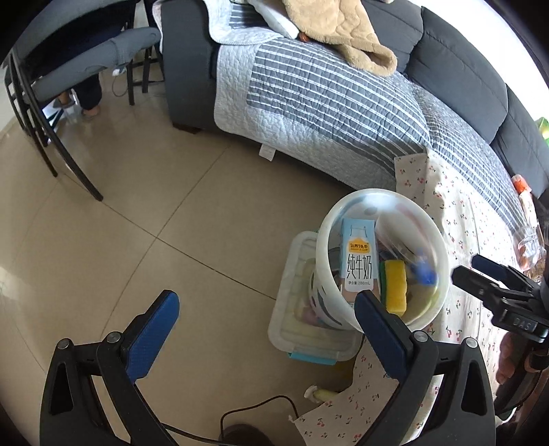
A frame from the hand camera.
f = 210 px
camera to the surface at (174, 119) distance pls
Around 617 millimeters.
i need the depth for the surface at (195, 212)
The surface at (195, 212) sits about 525 millimeters away.
Which one is more in the foreground, the surface at (299, 119) or the surface at (341, 233)?
Pretty sure it's the surface at (341, 233).
Where along the depth axis is the surface at (342, 211), counting from the camera?
Roughly 240 millimeters from the viewpoint.
quick check: the surface at (328, 191) or the surface at (324, 224) closer to cam?
The surface at (324, 224), by the look of it.
how far is the surface at (341, 233) from the surface at (342, 211) in real life
Somewhere around 31 millimeters.
